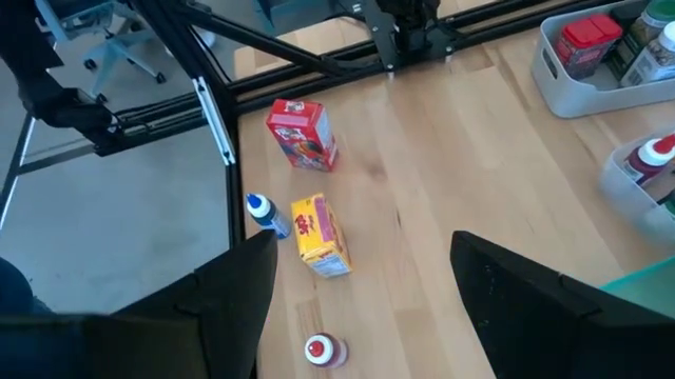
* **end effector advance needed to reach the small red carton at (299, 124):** 36.3 cm
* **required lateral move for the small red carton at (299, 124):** left
